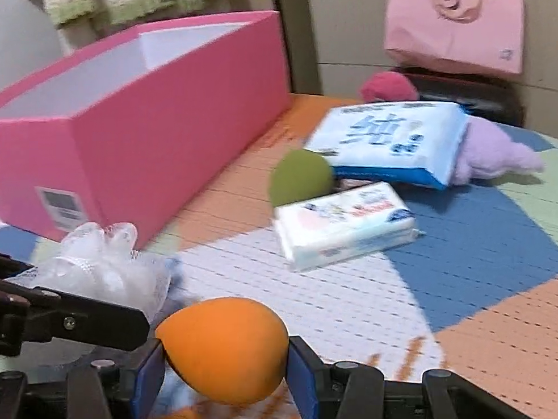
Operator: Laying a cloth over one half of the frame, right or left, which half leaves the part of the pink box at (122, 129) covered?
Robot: left
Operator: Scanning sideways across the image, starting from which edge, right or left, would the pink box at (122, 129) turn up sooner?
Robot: left
